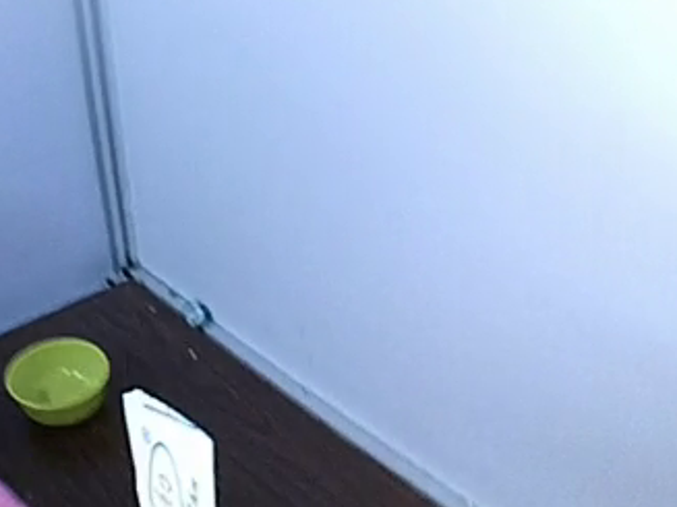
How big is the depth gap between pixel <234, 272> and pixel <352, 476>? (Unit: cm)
15.7 cm
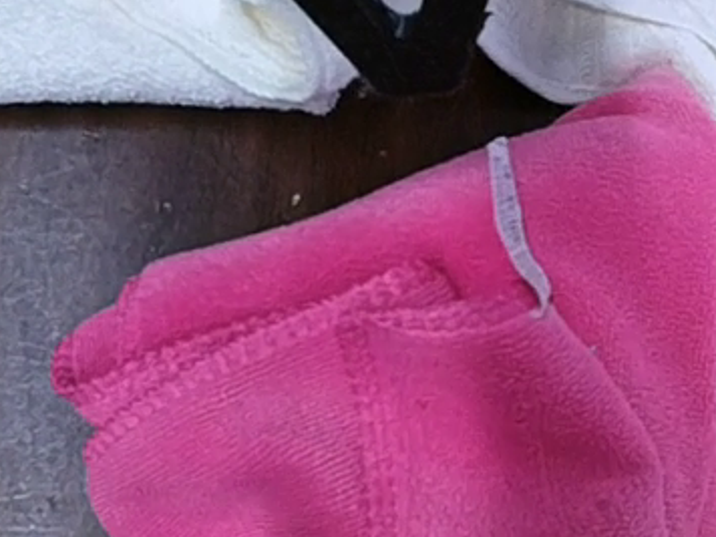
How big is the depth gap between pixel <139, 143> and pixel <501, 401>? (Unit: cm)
4.9 cm
